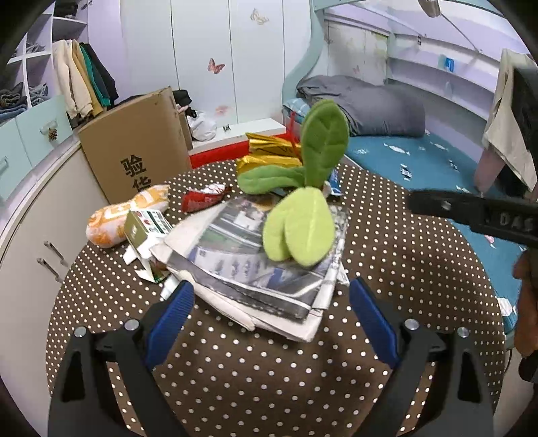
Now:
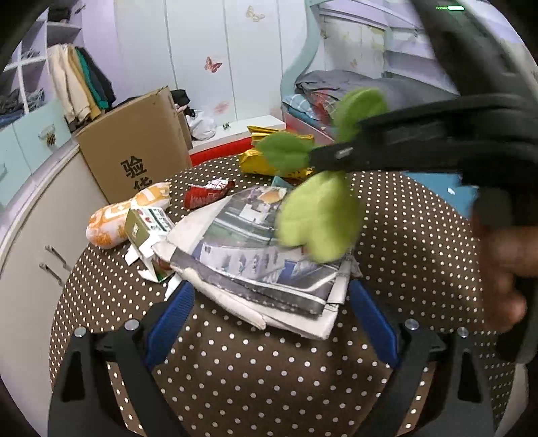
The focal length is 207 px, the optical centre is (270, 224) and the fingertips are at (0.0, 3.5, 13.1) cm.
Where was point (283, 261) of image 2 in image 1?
[272, 267]
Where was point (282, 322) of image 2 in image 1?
[270, 325]
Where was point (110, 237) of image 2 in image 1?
[109, 237]
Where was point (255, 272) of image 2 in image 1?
[246, 277]
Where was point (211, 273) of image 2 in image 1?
[205, 276]
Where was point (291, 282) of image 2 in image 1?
[279, 288]
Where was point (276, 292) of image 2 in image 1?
[265, 297]
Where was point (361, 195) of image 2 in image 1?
[354, 204]
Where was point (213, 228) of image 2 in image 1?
[209, 233]
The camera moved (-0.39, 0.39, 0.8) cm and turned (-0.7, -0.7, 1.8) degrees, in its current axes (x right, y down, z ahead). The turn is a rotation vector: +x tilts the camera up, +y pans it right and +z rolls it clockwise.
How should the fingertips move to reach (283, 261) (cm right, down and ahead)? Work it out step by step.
In image 1: (272, 267)
Lens distortion: small
Corrected for the turn = (272, 267) rotated by (0.7, 0.7, -1.8) degrees = (276, 264)
Shift in x = 276 - 283 = -7 px, too small to triangulate
Depth by eye: about 12.8 cm
Right of the camera = (x - centre x) * depth / focal length = (283 - 270) * 12.8 / 207 = 0.8 cm
Down from the camera = (y - centre y) * depth / focal length = (261 - 224) * 12.8 / 207 = 2.3 cm
Offset = (right, down, depth) - fingertips = (0.8, 2.3, 12.8) - (0.0, 3.5, 13.1) = (0.8, -1.2, -0.3) cm
Between the fingers? maybe
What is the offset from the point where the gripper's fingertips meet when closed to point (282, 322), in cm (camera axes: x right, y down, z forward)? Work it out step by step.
In image 1: (270, 325)
Lens distortion: small
Corrected for the turn = (270, 325) rotated by (0.7, 0.7, -1.8) degrees = (276, 322)
Shift in x = 276 - 282 = -6 px, too small to triangulate
Depth by eye: about 11.1 cm
Right of the camera: about 0.7 cm
Down from the camera: about 5.7 cm
Offset = (right, down, depth) - fingertips = (0.7, 5.7, 11.1) - (0.0, 3.5, 13.1) = (0.7, 2.2, -2.0) cm
Between the fingers? maybe
